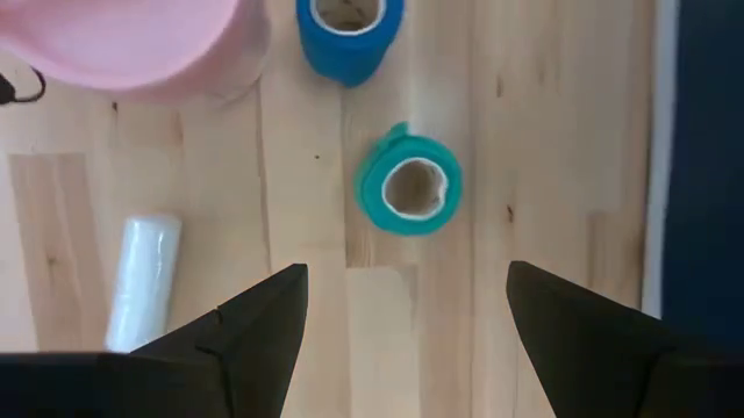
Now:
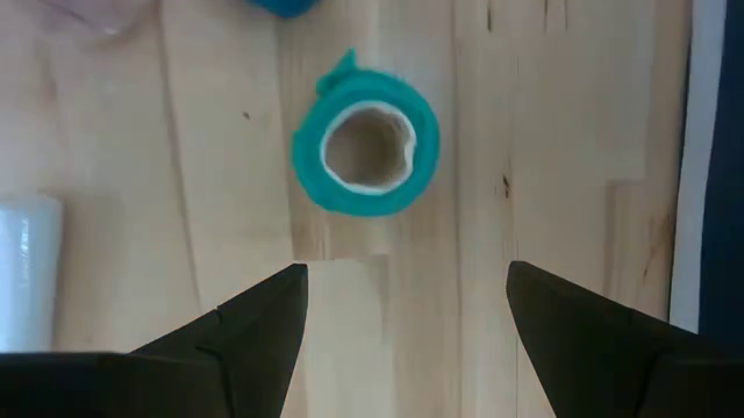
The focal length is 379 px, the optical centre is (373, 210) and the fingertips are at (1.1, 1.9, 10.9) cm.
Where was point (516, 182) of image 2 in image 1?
[518, 211]
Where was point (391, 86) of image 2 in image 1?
[431, 147]
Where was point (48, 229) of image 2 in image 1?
[168, 239]
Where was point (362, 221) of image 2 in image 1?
[398, 238]
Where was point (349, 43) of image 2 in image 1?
[396, 109]
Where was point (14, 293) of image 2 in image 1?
[148, 284]
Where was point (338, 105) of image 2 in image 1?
[396, 159]
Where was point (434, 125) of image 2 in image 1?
[458, 171]
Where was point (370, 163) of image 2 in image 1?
[409, 196]
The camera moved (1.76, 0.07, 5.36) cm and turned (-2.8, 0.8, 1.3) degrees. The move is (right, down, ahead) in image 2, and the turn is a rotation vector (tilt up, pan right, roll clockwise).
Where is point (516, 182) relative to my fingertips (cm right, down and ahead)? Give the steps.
In image 1: (518, 211)
Lens distortion: small
Without the rotation = (518, 211) rotated by (2.8, -0.8, -1.3) degrees = (512, 189)
Disparity in y = 189 − 182 = 7 px, too small to triangulate
Depth by eye ≈ 18.0 cm
Right of the camera = (x − centre x) × depth ÷ focal length = (516 − 373) × 18.0 ÷ 379 = 6.8 cm
Down from the camera = (y − centre y) × depth ÷ focal length = (182 − 210) × 18.0 ÷ 379 = -1.3 cm
From the fingertips = (right, down, depth) − fingertips = (6.8, -1.3, 18.0) − (1.1, 1.9, 10.9) = (5.7, -3.2, 7.1) cm
Between the fingers? no
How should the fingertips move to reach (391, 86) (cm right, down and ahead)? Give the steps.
In image 1: (431, 147)
Lens distortion: small
Without the rotation = (431, 147) rotated by (2.8, -0.8, -1.3) degrees = (424, 127)
Disparity in y = 127 − 86 = 41 px
Pixels from centre = 127 − 210 = -83 px
Depth = (focal length × move down − pixels from centre × move ahead) ÷ disparity = (379 × 0.07 − (-83) × 5.36) ÷ 41 = (26.53 − (-444.88)) ÷ 41 = 471.41 ÷ 41 = 11.5 cm
Right of the camera = (x − centre x) × depth ÷ focal length = (391 − 373) × 11.5 ÷ 379 = 0.5 cm
Down from the camera = (y − centre y) × depth ÷ focal length = (86 − 210) × 11.5 ÷ 379 = -3.8 cm
From the fingertips = (right, down, depth) − fingertips = (0.5, -3.8, 11.5) − (1.1, 1.9, 10.9) = (-0.6, -5.7, 0.6) cm
Between the fingers? no
